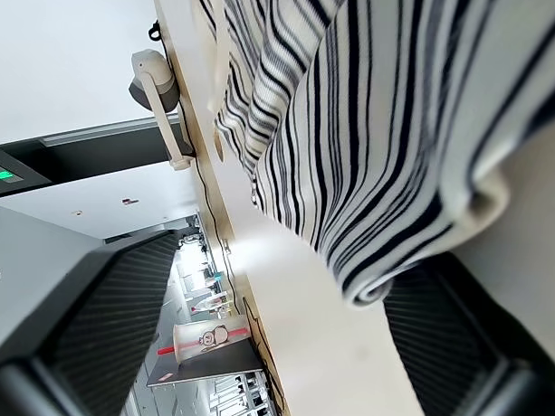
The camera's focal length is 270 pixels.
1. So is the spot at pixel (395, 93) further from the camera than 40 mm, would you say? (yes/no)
yes
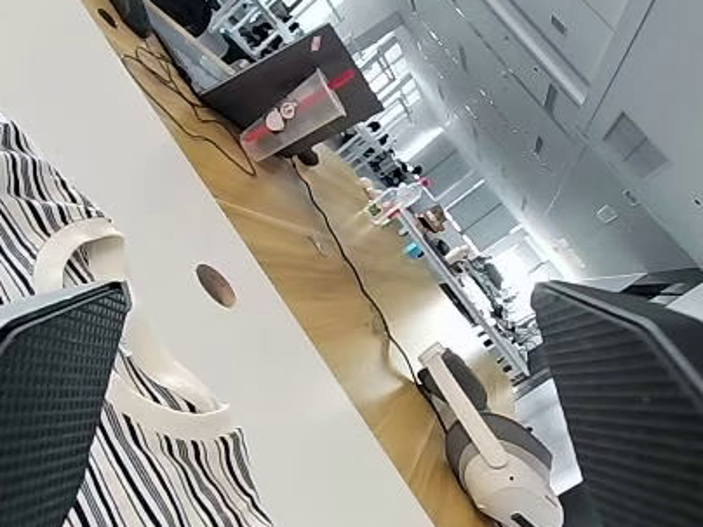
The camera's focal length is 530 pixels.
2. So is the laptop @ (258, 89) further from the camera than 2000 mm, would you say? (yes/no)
no
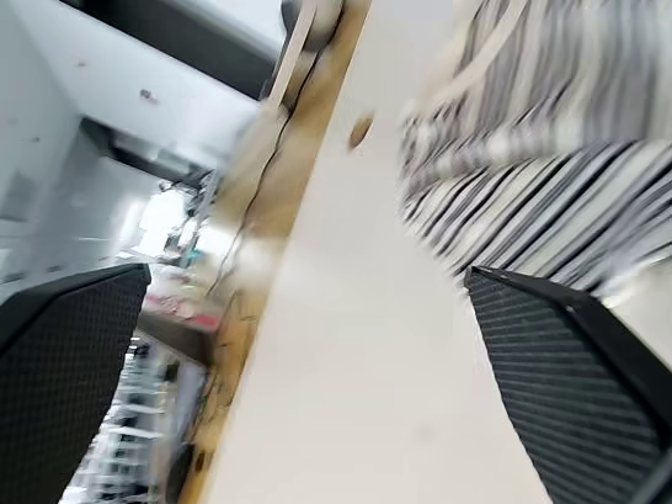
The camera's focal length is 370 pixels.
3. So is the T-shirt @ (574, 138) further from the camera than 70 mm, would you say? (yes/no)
yes
